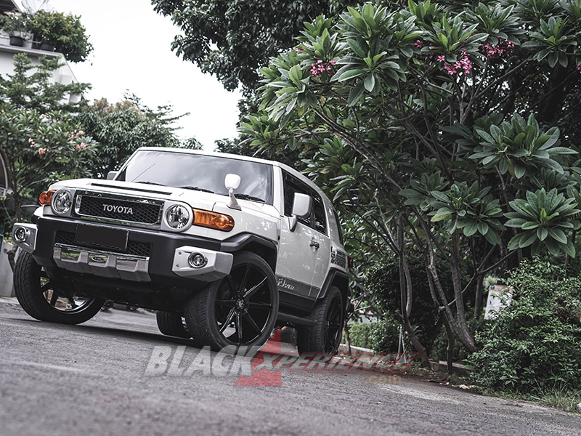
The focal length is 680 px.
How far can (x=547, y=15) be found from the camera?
25.7ft

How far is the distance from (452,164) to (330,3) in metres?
3.93

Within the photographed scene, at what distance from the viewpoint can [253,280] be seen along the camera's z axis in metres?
6.63

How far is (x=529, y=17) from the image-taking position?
789 centimetres

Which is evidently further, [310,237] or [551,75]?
[551,75]

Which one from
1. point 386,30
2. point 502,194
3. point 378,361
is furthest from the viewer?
point 378,361

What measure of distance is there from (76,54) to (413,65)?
4804cm

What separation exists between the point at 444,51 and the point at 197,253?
12.2 ft

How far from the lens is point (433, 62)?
25.7 feet

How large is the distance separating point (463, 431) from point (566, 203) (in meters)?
3.81

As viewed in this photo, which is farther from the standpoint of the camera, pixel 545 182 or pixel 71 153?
pixel 71 153

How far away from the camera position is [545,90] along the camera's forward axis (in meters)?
10.8

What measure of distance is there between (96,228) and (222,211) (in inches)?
45.0

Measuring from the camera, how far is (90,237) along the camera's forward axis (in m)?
6.12

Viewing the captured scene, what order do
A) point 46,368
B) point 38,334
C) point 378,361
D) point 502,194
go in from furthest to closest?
point 378,361, point 502,194, point 38,334, point 46,368

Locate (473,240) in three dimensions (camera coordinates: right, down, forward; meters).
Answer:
(2.84, 0.34, 10.66)

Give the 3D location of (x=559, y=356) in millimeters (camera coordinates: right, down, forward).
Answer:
(2802, 1441, 7159)

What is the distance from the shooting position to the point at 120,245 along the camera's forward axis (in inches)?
236

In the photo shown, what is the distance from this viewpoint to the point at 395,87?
7.86 m

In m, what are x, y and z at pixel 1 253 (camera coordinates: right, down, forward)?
(-6.45, 0.80, 15.11)

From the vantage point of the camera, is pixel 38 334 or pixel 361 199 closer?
pixel 38 334

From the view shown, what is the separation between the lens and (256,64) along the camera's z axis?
15123 mm

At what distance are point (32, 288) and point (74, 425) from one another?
4719mm
